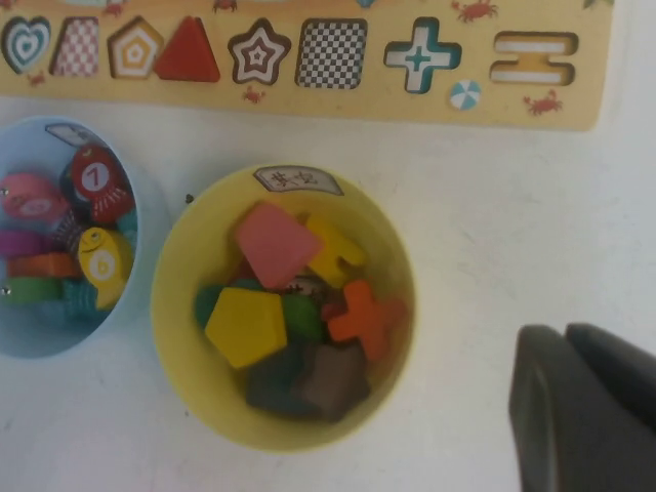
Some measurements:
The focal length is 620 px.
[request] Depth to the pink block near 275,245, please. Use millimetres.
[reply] around 286 mm
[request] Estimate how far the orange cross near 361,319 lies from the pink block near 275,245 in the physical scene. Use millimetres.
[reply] around 53 mm
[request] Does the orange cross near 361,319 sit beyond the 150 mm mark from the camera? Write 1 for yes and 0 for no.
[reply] 1
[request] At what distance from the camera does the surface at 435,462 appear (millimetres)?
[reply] around 281 mm
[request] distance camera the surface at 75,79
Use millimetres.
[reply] around 361 mm
